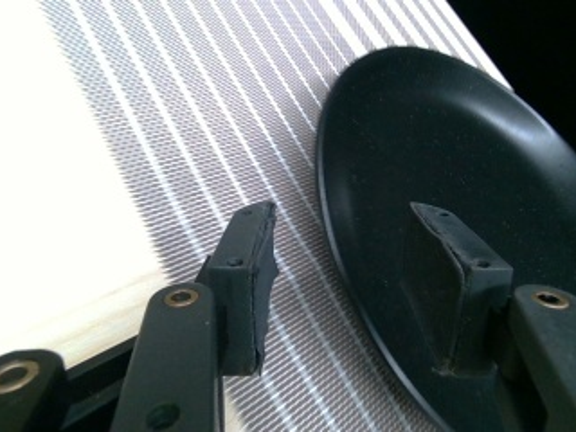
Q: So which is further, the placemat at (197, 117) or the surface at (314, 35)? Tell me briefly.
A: The surface at (314, 35).
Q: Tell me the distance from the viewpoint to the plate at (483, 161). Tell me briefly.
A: Estimated at 0.226m.
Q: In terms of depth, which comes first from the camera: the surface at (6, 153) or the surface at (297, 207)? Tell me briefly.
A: Pretty sure it's the surface at (6, 153).
